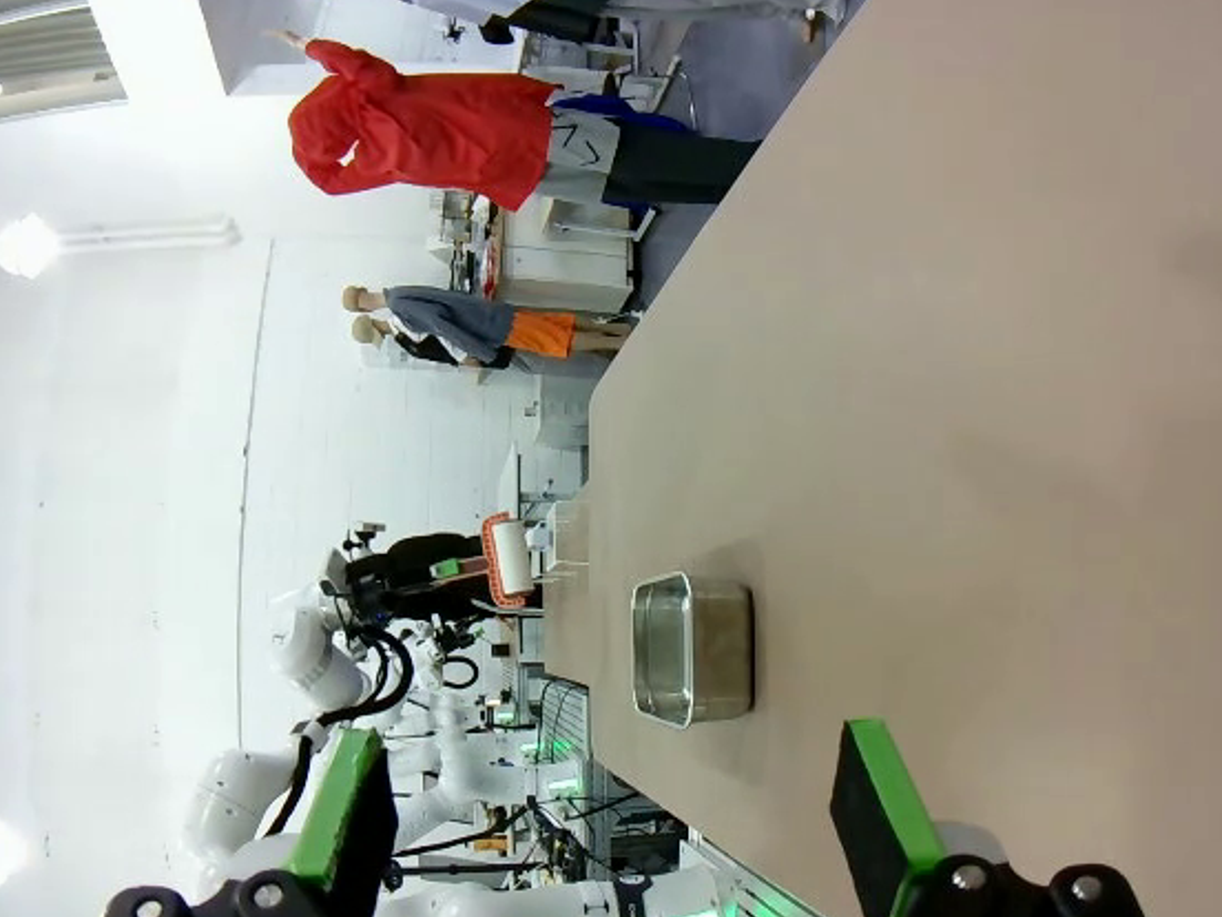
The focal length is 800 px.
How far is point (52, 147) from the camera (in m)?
3.759
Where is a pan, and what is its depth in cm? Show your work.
Position in the image: (691, 645)
Edges: (692, 577), (692, 725)
Span in pixels = 725 − 577 = 148 px
True span ≈ 11.4 cm
Depth = focal length × true span / span in pixels = 800 × 11.4 / 148 = 61.6 cm
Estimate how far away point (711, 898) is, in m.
1.022
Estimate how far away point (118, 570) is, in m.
4.397
